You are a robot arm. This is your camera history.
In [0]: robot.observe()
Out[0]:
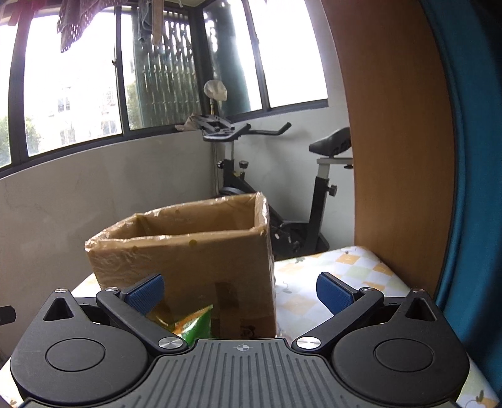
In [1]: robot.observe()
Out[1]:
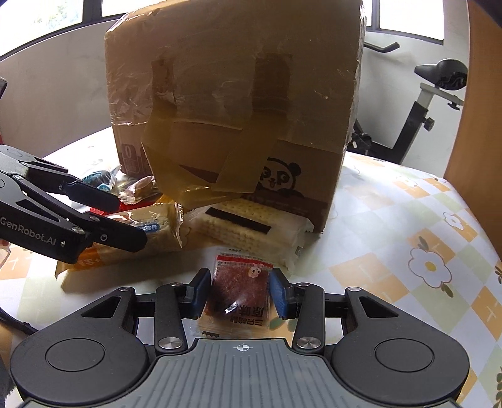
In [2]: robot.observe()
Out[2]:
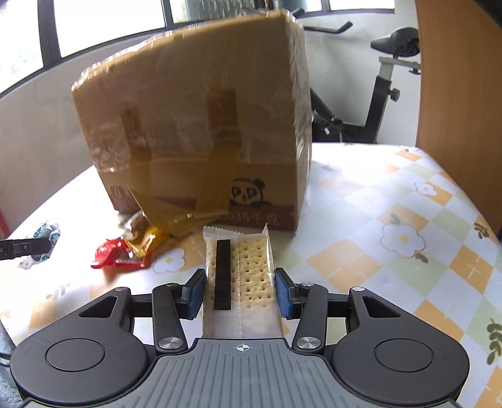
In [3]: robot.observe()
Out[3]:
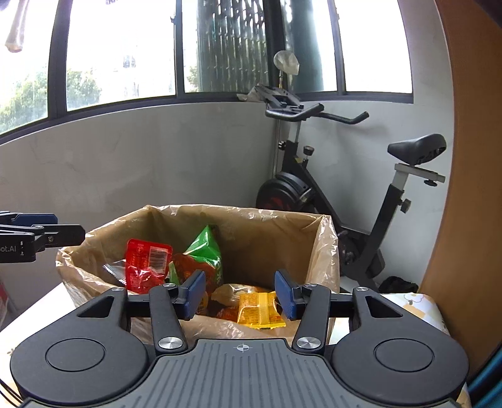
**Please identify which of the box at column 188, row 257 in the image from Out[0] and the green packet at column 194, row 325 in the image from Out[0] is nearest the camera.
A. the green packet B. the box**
A. the green packet

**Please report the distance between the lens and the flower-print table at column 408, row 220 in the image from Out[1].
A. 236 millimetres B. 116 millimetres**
A. 236 millimetres

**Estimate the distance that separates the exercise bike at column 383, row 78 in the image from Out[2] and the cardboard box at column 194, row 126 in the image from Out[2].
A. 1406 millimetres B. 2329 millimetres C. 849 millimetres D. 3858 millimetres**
C. 849 millimetres

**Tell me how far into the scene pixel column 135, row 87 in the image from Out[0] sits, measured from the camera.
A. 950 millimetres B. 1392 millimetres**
B. 1392 millimetres

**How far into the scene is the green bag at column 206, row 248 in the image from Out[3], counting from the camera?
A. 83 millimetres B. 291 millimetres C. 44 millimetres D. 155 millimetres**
B. 291 millimetres

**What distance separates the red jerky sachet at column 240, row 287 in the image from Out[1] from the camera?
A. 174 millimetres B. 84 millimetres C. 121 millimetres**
C. 121 millimetres

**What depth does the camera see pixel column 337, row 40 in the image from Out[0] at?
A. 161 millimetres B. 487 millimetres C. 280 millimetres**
B. 487 millimetres

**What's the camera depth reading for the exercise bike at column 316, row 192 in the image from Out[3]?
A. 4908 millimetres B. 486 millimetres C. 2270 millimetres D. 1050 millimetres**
D. 1050 millimetres

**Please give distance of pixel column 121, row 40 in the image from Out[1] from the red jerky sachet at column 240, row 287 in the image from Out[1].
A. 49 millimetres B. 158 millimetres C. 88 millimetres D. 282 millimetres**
D. 282 millimetres

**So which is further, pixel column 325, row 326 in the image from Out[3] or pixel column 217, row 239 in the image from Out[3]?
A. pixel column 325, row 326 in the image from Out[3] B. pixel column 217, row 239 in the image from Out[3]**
B. pixel column 217, row 239 in the image from Out[3]

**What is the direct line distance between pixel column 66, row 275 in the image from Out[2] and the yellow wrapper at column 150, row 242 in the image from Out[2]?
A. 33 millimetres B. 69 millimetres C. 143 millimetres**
C. 143 millimetres

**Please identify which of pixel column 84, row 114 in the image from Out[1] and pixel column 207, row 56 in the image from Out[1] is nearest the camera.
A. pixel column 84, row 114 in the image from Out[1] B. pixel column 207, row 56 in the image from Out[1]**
B. pixel column 207, row 56 in the image from Out[1]

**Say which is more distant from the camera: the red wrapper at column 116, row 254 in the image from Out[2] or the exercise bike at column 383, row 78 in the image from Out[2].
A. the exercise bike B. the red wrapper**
A. the exercise bike

